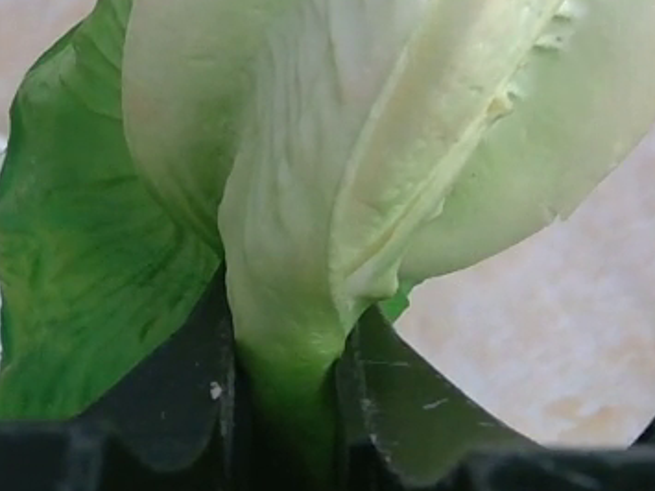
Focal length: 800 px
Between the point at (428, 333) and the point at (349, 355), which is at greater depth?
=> point at (428, 333)
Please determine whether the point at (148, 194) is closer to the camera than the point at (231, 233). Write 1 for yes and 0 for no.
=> 0
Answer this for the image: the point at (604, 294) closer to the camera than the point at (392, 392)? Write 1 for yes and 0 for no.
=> 0
